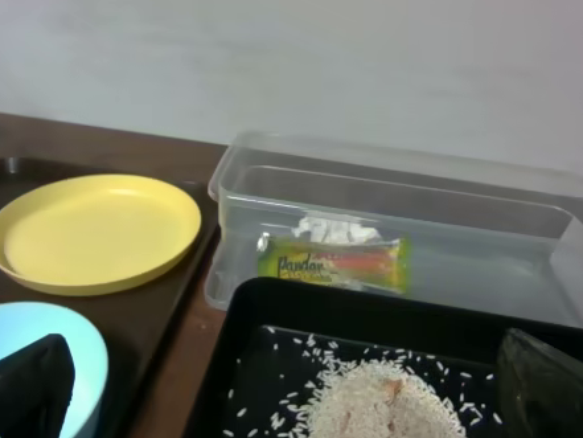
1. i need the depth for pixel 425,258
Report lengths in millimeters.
392mm
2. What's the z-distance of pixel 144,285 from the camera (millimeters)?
345mm
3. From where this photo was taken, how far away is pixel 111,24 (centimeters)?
55.7cm
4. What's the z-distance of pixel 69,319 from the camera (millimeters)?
252mm
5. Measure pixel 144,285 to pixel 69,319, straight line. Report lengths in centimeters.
9.5cm
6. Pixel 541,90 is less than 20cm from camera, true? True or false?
false
